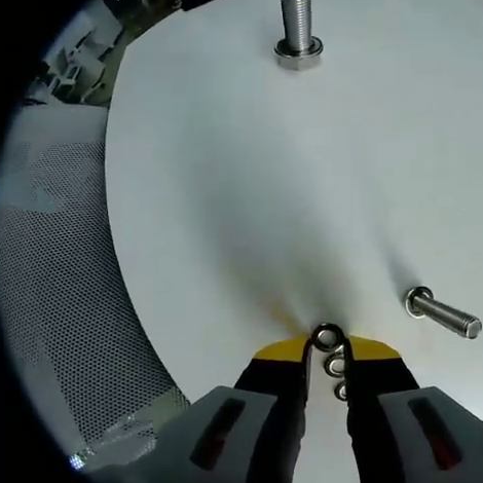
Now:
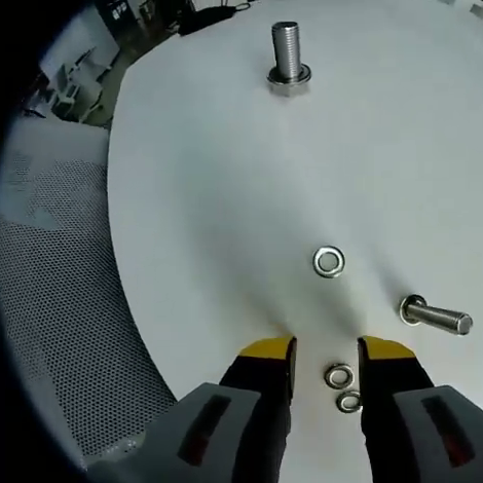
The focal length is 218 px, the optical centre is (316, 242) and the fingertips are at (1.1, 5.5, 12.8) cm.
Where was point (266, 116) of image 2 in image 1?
[273, 90]
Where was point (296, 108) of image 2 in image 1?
[305, 84]
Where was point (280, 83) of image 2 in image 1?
[288, 56]
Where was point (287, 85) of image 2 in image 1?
[296, 58]
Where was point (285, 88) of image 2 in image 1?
[294, 62]
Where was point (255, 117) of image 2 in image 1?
[261, 91]
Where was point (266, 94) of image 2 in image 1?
[273, 67]
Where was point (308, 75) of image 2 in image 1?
[320, 48]
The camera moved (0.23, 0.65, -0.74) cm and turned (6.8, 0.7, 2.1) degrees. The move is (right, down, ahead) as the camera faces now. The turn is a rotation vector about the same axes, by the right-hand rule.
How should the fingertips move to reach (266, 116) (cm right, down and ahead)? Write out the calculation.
In image 1: (273, 90)
Lens distortion: too large to triangulate
Depth ≈ 14.7 cm
Right of the camera ≈ -3.9 cm
Down from the camera ≈ -9.9 cm
Offset = (right, down, depth) - fingertips = (-3.9, -9.9, 14.7) - (1.1, 5.5, 12.8) = (-5.0, -15.4, 1.9) cm
Would closing now pinch that exact spot? no
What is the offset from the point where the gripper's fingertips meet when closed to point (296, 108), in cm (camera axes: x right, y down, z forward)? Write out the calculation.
In image 1: (305, 84)
Lens distortion: too large to triangulate
Depth ≈ 14.8 cm
Right of the camera ≈ -1.6 cm
Down from the camera ≈ -10.6 cm
Offset = (right, down, depth) - fingertips = (-1.6, -10.6, 14.8) - (1.1, 5.5, 12.8) = (-2.7, -16.1, 2.0) cm
Would closing now pinch that exact spot? no
